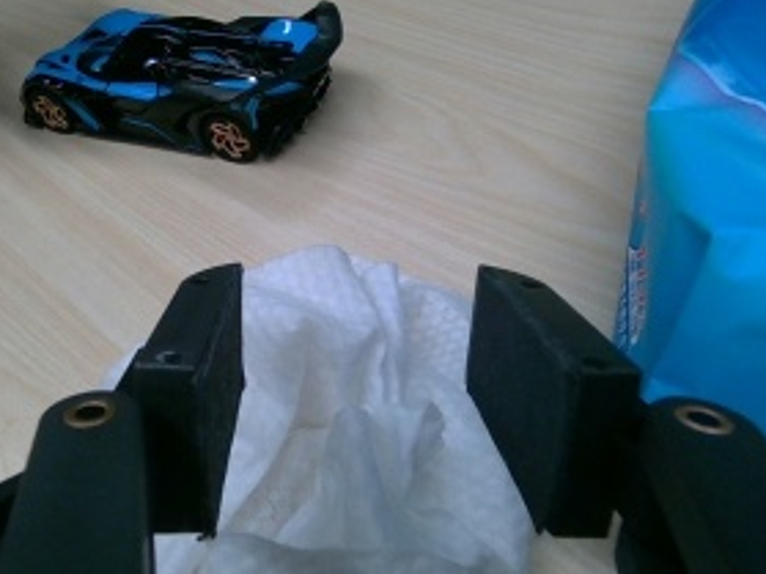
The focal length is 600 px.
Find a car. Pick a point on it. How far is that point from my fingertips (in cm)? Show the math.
Where the fingertips would meet: pixel (345, 301), depth ≈ 11.2 cm
Car: pixel (190, 83), depth ≈ 22.6 cm
Ahead = object depth - fingertip depth = 22.6 - 11.2 = 11.4 cm
Right of the fingertips ≈ -5.0 cm
Down from the fingertips ≈ -7.6 cm
Straight-line distance = sqrt(ahead^2 + right^2 + down^2) = sqrt(11.4^2 + (-5.0)^2 + (-7.6)^2) = 14.6 cm
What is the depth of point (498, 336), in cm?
9.1
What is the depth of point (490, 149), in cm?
21.7
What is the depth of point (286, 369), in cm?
14.9
